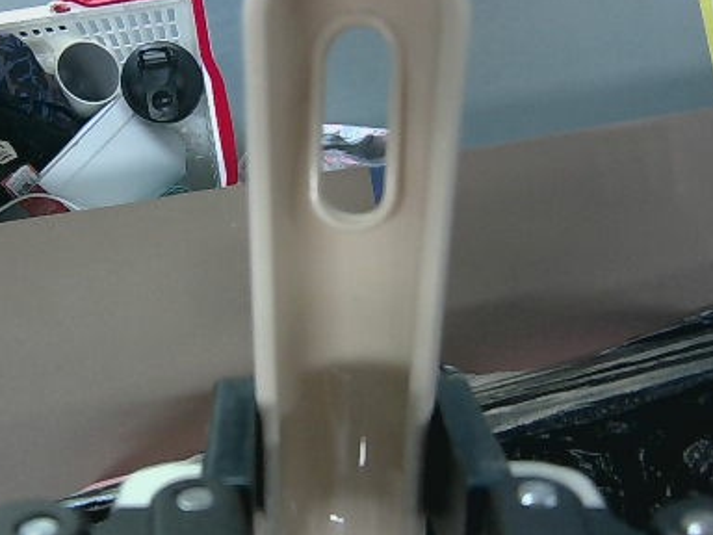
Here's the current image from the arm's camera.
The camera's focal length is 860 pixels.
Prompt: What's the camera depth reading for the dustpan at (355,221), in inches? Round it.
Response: 6 in

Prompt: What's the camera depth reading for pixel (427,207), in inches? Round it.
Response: 5 in

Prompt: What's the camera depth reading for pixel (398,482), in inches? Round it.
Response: 6 in

